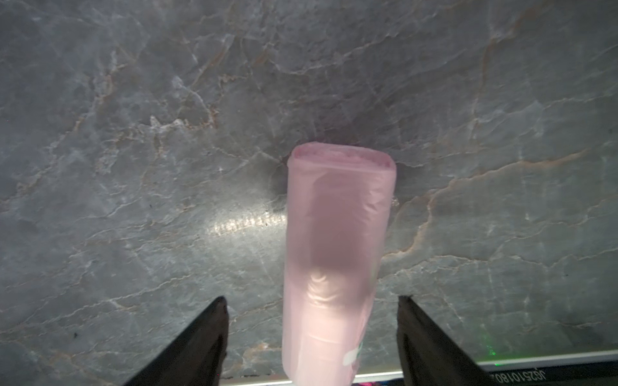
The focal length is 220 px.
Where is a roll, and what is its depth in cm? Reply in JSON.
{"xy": [337, 250], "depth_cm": 9.1}
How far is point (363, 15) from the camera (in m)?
0.100
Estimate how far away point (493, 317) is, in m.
0.153
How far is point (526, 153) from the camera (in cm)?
11.7
